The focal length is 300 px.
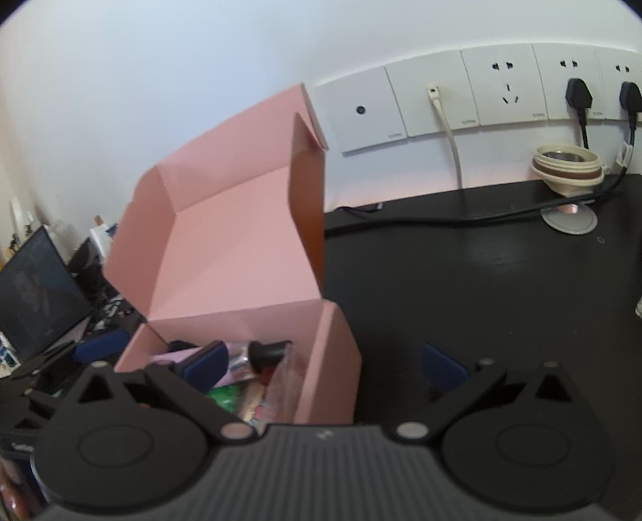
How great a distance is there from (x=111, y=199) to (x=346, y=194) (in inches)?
21.93

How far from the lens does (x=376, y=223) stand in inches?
12.01

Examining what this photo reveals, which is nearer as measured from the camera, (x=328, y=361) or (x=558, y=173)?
(x=328, y=361)

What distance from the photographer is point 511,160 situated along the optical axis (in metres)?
0.27

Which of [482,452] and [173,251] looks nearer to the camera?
[482,452]

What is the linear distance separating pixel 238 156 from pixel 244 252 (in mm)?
84

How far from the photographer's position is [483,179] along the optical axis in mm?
296

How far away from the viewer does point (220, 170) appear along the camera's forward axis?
23.0 centimetres

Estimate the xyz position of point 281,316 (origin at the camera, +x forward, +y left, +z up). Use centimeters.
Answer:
(16.7, 2.4, -2.4)

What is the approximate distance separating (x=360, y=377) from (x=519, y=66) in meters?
0.33

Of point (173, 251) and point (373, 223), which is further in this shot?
point (373, 223)

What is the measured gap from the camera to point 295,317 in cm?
16.5

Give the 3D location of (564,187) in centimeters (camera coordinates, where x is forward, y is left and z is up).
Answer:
(20.5, -23.0, 8.2)

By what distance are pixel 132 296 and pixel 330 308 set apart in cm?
16.2

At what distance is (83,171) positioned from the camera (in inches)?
20.62

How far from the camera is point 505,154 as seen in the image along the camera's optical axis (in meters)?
0.27

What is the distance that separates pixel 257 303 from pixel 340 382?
6.9 centimetres

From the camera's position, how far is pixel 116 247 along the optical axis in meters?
0.19

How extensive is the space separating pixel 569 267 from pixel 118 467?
0.26m

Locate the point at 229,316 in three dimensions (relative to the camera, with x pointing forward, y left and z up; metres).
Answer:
(0.179, 0.059, -0.027)

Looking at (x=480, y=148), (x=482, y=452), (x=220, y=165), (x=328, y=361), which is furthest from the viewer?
(x=480, y=148)

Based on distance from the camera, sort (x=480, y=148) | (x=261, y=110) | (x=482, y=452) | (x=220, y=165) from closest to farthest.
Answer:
(x=482, y=452) → (x=261, y=110) → (x=220, y=165) → (x=480, y=148)

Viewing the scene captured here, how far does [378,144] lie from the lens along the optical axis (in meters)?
0.32
